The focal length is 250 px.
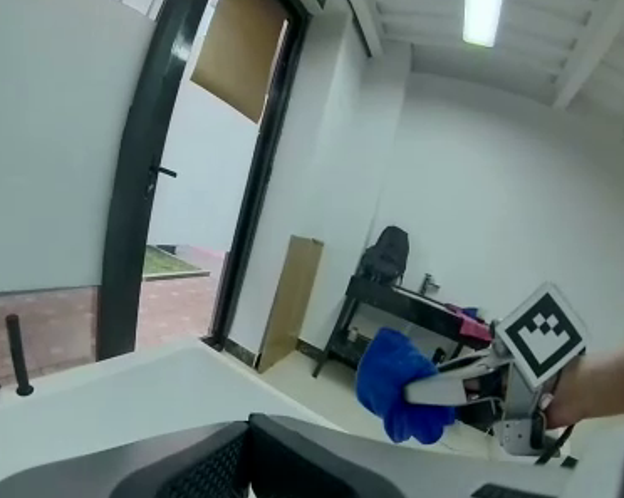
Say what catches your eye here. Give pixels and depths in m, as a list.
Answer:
- cloth (395, 384): 0.255 m

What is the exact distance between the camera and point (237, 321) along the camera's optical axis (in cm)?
170.0

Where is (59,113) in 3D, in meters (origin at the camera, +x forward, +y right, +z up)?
(0.558, -0.793, 0.518)

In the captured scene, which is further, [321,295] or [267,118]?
[321,295]

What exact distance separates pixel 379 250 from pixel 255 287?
103.2 centimetres

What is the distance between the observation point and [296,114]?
5.381 feet

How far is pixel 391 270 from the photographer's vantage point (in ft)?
6.47

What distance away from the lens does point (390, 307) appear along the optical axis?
1672 mm

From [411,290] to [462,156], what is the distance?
1.15 m

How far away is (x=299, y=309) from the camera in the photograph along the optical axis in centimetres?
200.2

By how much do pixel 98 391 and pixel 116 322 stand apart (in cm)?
63.9

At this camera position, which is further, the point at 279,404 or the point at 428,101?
the point at 428,101

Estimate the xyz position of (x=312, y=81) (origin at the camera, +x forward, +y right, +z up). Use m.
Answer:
(1.620, 0.051, 1.119)

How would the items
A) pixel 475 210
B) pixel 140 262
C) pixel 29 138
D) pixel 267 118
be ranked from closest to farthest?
pixel 29 138 < pixel 140 262 < pixel 267 118 < pixel 475 210

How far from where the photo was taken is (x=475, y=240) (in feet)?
6.42

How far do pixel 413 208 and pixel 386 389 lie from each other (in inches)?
79.81

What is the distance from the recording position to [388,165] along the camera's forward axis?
213.5 centimetres

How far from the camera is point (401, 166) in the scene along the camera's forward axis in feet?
6.93
